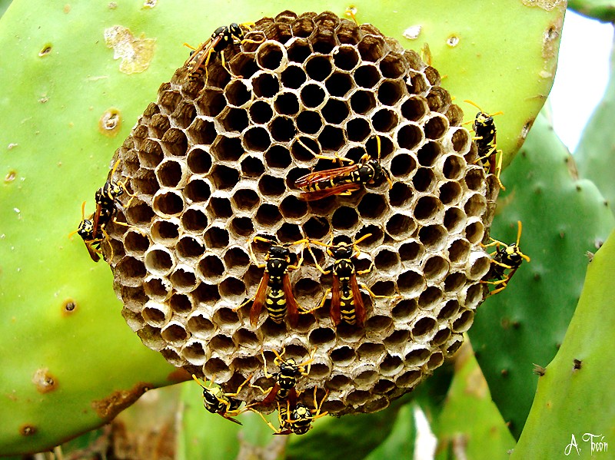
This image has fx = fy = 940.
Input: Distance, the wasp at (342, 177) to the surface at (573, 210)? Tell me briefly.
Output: About 83 millimetres.
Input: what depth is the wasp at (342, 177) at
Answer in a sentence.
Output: It's 168 millimetres away.
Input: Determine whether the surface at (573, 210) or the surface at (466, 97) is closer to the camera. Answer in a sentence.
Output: The surface at (466, 97) is the nearer one.
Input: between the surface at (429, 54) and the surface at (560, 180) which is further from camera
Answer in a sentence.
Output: The surface at (560, 180), it's more distant.
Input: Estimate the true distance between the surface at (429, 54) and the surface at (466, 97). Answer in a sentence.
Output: I get 12 millimetres.
